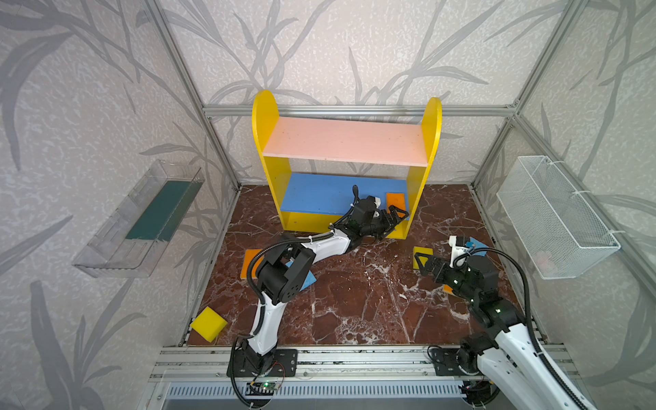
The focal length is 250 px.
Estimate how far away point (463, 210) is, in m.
1.143
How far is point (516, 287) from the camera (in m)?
0.931
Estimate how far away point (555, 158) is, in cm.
80.0
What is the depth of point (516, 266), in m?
0.646
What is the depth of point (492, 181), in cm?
116.6
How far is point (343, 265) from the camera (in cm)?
96.4
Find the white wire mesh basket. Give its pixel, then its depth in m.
(558, 240), 0.784 m
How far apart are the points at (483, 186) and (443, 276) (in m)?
0.727
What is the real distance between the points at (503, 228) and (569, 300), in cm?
36.7
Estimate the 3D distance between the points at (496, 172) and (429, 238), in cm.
44.9
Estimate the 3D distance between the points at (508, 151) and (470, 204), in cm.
26.8
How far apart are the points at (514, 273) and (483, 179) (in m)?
0.458
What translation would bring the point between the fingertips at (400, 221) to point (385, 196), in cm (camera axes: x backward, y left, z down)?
-8.7, 4.0, -9.3
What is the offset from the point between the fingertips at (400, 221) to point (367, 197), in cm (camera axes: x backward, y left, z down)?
-0.7, 12.1, -8.5
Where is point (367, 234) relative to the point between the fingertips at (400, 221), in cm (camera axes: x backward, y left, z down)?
10.1, 13.0, 3.5
